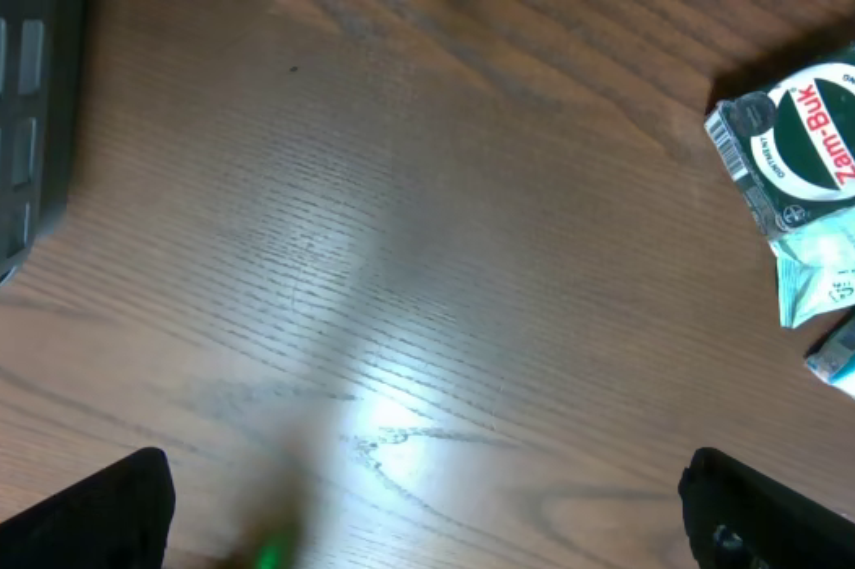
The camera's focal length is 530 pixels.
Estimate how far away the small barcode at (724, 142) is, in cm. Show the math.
Real size: about 2.9 cm
Opposite edges: (712, 116), (740, 176)
Size in the image = sqrt((740 - 712)^2 + (176 - 116)^2) = 66 px
Distance = focal length * real size / size in the image = 530 * 2.9 / 66 = 23.3 cm
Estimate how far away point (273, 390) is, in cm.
30.5
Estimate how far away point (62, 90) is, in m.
0.231
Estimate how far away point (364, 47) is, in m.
0.233
